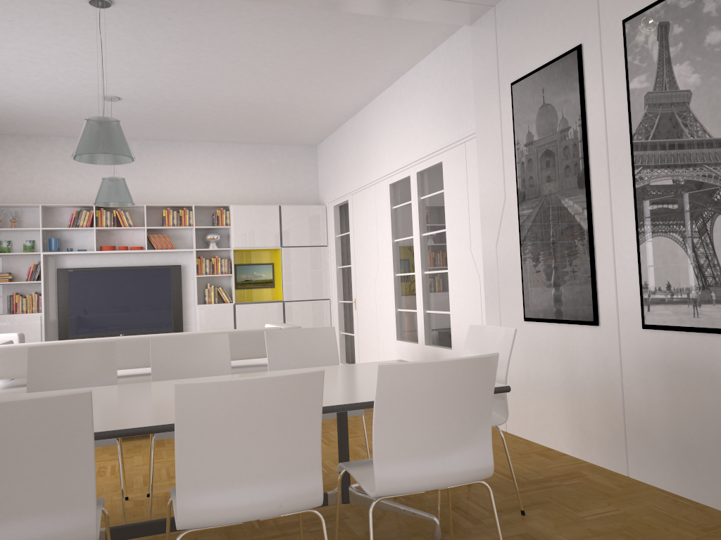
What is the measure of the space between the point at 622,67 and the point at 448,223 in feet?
8.53

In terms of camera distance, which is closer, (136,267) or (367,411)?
(367,411)

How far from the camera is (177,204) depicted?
9.39 m

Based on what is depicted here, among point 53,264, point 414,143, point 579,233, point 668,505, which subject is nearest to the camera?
point 668,505

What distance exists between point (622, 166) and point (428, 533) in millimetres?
2308

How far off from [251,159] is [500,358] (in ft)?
23.8

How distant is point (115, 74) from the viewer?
6484 mm

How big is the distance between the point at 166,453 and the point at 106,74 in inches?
158

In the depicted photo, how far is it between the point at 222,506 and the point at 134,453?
3113mm

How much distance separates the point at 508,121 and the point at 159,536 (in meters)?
3.61

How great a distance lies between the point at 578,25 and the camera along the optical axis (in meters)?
3.97

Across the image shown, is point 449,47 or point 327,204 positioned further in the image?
point 327,204

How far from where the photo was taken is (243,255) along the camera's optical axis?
960 centimetres

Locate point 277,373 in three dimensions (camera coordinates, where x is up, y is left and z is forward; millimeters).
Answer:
(-654, 466, 3513)

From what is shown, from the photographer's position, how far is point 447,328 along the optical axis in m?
6.19

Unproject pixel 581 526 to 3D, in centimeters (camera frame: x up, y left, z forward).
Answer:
(-128, -105, 296)

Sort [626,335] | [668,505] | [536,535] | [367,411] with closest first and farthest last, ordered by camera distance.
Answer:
1. [536,535]
2. [668,505]
3. [626,335]
4. [367,411]

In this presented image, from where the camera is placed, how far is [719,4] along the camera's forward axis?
9.84 ft

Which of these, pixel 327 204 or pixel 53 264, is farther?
pixel 327 204

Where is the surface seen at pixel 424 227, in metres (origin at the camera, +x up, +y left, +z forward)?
(0.31, -0.68, 6.63)

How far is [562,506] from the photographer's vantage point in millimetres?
3239

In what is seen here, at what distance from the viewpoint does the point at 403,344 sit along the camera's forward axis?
7.10 meters

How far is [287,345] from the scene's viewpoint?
4.06 metres
